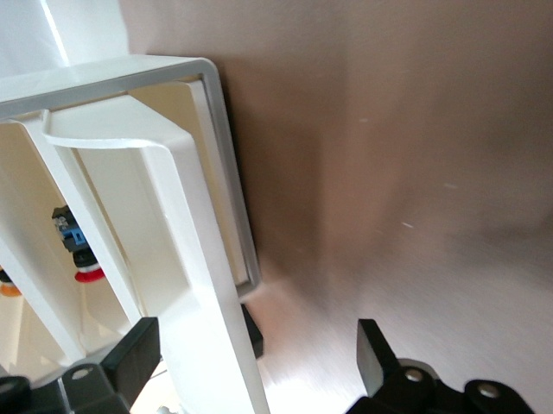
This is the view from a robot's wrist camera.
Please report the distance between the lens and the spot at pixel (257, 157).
312 mm
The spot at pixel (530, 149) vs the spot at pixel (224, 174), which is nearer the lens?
The spot at pixel (530, 149)
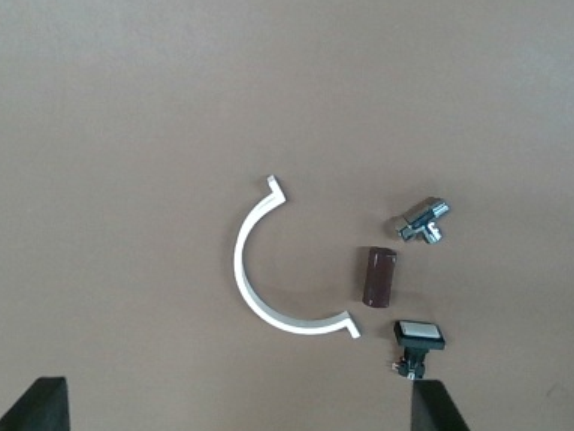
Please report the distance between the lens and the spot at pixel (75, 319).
661 mm
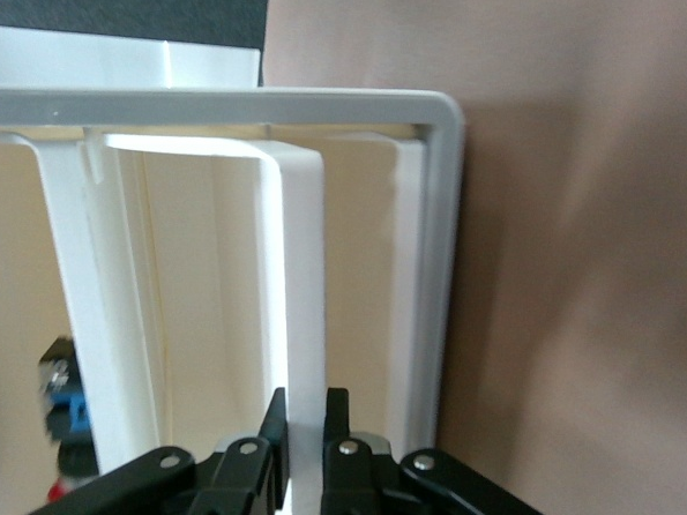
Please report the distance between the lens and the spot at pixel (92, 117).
145 mm
